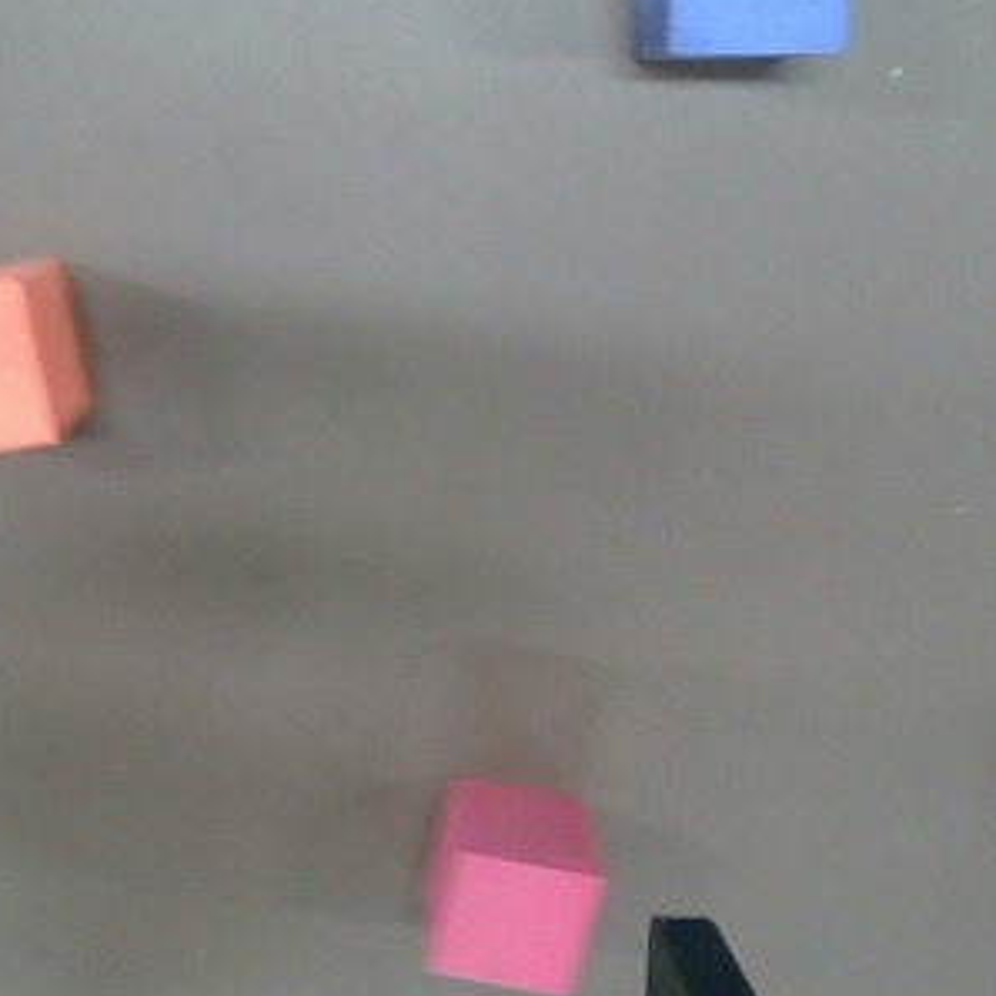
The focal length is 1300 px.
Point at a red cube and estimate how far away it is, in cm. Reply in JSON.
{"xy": [516, 887], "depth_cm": 51.8}
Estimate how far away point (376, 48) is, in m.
0.484
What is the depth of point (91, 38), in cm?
48.5
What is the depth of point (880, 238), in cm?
50.1
